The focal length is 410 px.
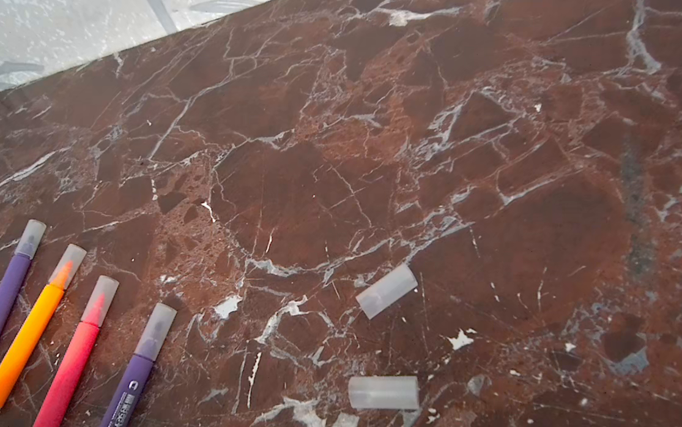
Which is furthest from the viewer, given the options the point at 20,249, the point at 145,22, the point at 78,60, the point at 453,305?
the point at 78,60

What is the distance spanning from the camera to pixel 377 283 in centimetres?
25.2

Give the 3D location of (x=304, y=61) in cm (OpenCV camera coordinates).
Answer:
(-3.7, -13.8, 41.4)

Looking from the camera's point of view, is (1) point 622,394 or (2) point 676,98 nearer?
(1) point 622,394

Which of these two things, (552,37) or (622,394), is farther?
(552,37)

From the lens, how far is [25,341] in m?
0.312

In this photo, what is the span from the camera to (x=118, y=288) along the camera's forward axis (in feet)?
1.074

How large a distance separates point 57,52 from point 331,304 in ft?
2.037

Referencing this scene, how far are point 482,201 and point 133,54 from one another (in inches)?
19.36

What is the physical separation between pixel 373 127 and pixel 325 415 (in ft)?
0.674

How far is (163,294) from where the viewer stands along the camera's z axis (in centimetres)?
30.9

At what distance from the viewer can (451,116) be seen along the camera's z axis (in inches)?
12.56

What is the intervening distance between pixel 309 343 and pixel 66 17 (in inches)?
23.23

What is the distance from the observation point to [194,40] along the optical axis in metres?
0.509

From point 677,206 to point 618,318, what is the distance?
7.2 centimetres

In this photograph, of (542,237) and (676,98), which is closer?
(542,237)

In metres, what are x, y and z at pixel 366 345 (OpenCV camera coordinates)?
(0.014, 0.074, 0.243)

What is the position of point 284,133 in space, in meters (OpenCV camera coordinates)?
(-0.052, -0.064, 0.366)

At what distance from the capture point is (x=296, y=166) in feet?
1.116

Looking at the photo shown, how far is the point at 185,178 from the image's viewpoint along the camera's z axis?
374 mm

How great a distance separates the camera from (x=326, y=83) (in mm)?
385

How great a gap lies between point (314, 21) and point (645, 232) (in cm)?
34.9

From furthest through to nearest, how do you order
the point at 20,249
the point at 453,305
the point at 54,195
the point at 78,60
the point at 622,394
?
1. the point at 78,60
2. the point at 54,195
3. the point at 20,249
4. the point at 453,305
5. the point at 622,394
